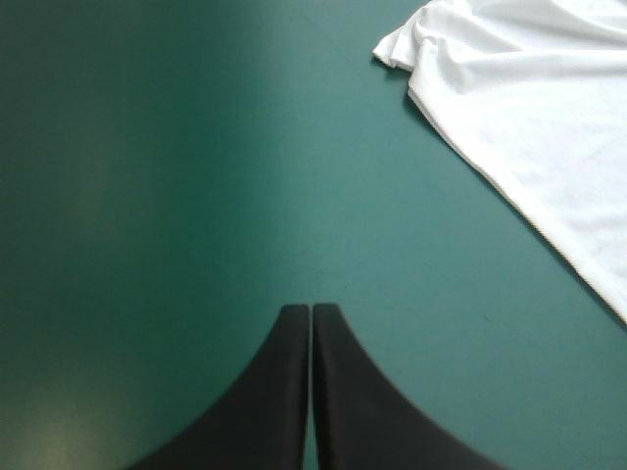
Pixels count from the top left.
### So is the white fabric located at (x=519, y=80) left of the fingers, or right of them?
Right

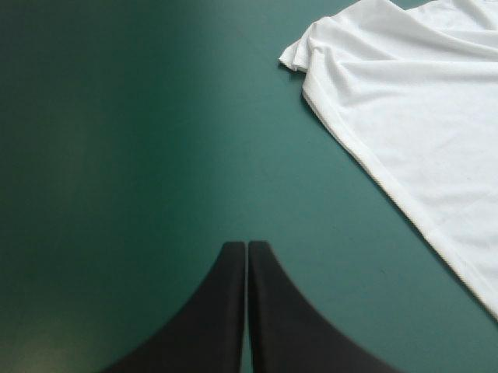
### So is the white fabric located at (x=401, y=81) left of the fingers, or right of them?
Right

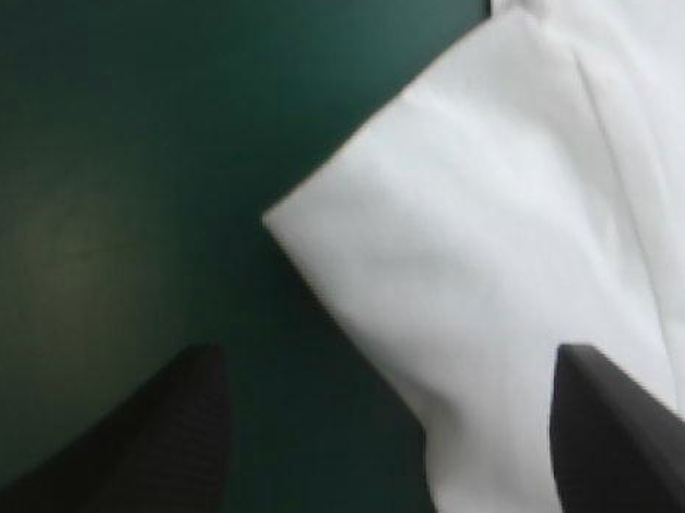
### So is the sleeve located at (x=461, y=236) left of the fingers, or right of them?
Right

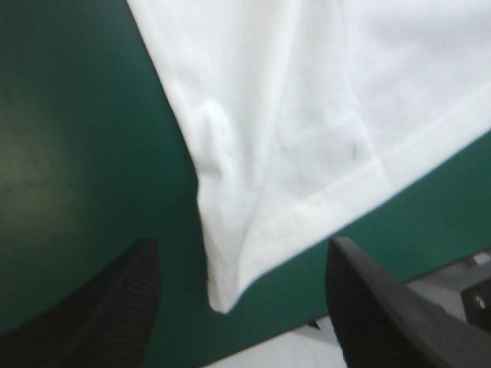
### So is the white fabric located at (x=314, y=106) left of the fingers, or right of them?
Right

